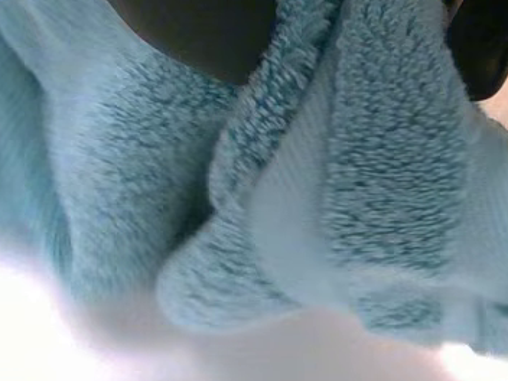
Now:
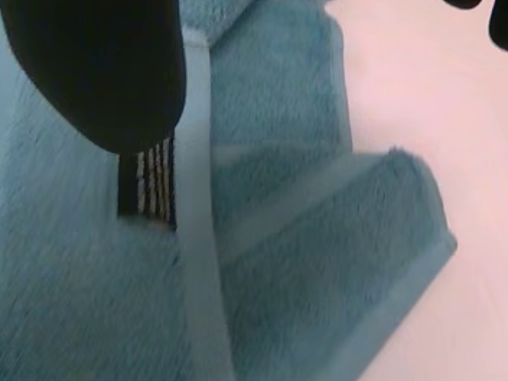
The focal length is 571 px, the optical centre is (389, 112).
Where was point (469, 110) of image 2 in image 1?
out of view
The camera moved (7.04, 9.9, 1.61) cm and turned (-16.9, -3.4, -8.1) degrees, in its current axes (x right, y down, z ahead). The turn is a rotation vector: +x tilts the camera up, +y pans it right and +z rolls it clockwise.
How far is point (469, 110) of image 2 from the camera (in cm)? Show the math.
Same point in image 1: out of view, so can't triangulate
Estimated depth ≈ 51.4 cm
